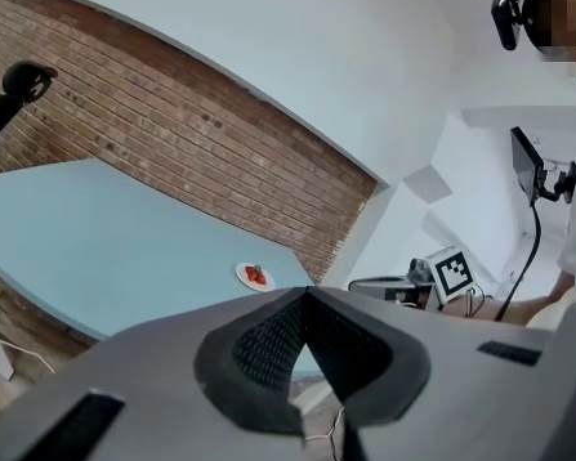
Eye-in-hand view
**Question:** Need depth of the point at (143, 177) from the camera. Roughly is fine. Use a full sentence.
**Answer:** Measured from the camera, the point at (143, 177) is 826 mm away.

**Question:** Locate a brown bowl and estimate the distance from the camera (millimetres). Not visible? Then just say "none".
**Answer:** none

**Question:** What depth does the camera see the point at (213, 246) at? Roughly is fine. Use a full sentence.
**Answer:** The camera sees the point at (213, 246) at a depth of 745 mm.

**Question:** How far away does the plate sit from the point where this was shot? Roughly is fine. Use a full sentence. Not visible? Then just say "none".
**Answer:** The distance between the lens and the plate is 671 mm.

